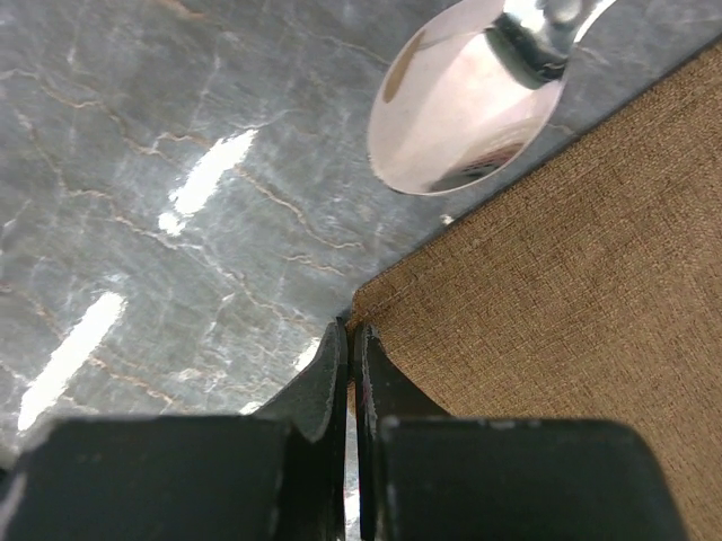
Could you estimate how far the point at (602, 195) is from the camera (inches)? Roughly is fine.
Approx. 5 inches.
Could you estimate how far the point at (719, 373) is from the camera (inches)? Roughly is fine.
Approx. 6 inches.
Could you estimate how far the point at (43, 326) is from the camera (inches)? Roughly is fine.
Approx. 6 inches.
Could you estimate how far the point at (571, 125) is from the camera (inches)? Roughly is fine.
Approx. 5 inches.
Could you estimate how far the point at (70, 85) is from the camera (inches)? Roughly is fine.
Approx. 5 inches.
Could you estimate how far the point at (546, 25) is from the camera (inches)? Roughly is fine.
Approx. 5 inches.
